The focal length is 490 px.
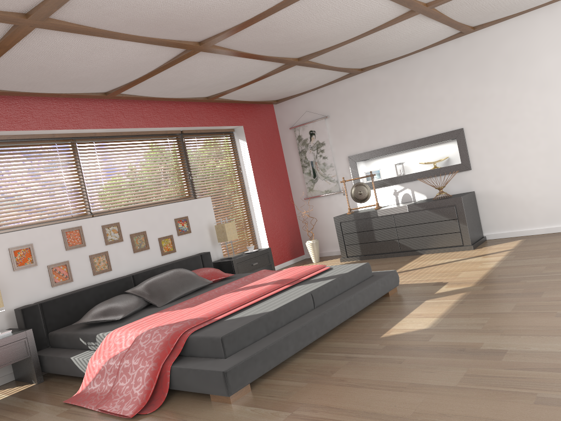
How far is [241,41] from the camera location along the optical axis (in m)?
4.10

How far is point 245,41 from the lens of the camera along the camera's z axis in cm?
410

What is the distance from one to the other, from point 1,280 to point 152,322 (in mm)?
1533

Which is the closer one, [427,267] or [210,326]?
[210,326]

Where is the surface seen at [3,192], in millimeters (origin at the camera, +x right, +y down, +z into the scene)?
(-2517, -162, 4416)

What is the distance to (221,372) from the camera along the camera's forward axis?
2.57m

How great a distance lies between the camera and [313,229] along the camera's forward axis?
24.1ft

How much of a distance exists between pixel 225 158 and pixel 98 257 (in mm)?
2591

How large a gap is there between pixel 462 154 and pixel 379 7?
254 cm

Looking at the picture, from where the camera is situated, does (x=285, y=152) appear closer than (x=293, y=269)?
No

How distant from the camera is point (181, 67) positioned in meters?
4.44

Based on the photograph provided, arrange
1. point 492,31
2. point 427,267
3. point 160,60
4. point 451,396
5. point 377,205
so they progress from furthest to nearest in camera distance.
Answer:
point 377,205 > point 492,31 > point 427,267 > point 160,60 > point 451,396

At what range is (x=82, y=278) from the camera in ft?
15.1

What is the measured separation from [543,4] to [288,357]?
437 centimetres

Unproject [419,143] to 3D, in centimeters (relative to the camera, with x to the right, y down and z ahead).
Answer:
(176, -85, 614)

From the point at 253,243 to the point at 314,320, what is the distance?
12.2 feet

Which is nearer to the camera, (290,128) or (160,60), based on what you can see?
(160,60)

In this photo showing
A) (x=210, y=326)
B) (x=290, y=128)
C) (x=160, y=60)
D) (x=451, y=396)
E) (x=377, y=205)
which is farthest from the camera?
(x=290, y=128)

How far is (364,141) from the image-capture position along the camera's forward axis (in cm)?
663

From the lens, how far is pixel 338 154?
22.6 feet

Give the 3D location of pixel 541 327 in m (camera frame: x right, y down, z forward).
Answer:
(1.47, 0.66, 2.74)

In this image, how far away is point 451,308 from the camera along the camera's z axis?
344cm

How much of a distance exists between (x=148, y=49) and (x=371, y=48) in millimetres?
2368
